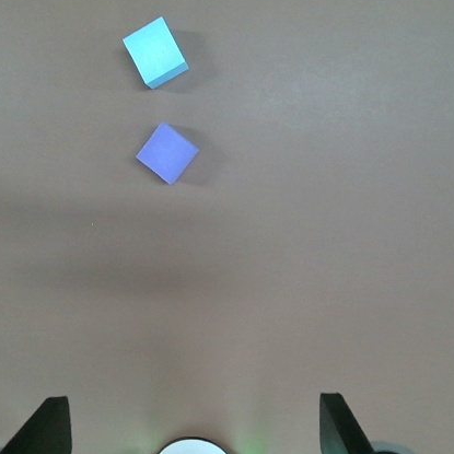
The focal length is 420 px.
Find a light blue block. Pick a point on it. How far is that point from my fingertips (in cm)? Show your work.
Where the fingertips would meet: at (195, 402), depth ≈ 16.4 cm
Light blue block: at (151, 46), depth ≈ 53.6 cm
Ahead = object depth - fingertip depth = 53.6 - 16.4 = 37.2 cm
Right of the fingertips ≈ -8.1 cm
Down from the fingertips ≈ -31.6 cm
Distance = sqrt(ahead^2 + right^2 + down^2) = sqrt(37.2^2 + (-8.1)^2 + (-31.6)^2) = 49.5 cm
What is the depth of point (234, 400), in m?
0.724
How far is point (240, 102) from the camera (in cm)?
60.6
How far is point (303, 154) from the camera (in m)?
0.622
